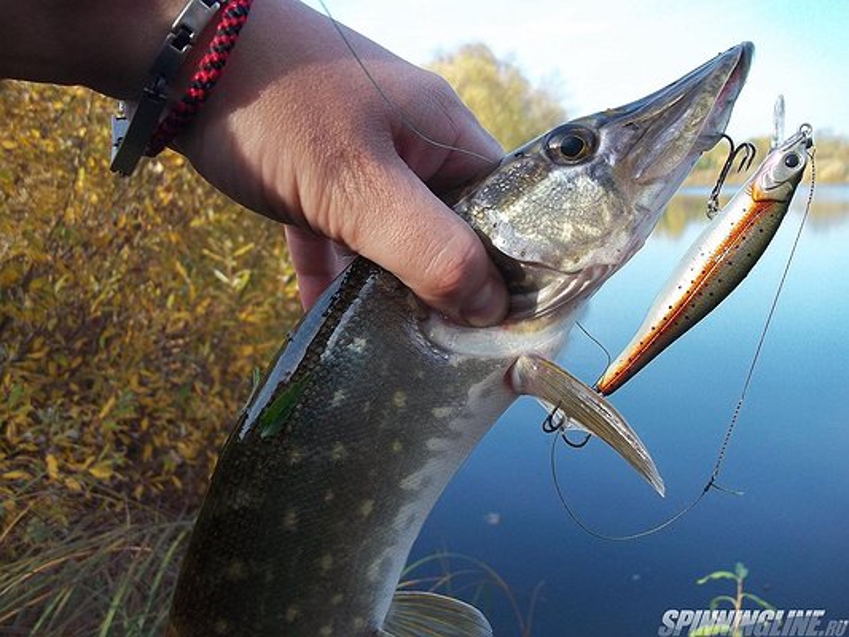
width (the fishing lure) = 1.8 centimetres
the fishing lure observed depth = 40.0 centimetres
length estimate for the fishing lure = 10.0 centimetres
